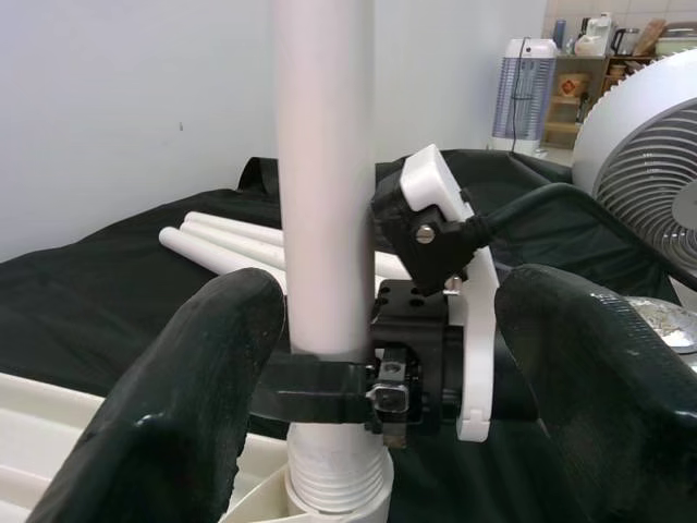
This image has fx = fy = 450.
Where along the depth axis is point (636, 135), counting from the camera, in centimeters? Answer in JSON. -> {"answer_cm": 53.3}
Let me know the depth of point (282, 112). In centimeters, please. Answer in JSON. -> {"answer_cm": 17.7}
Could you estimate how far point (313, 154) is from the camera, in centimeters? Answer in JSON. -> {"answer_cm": 17.4}
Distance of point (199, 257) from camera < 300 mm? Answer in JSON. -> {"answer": false}
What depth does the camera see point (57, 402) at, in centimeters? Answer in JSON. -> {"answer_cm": 29.0}
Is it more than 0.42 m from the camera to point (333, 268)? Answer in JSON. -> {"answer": false}
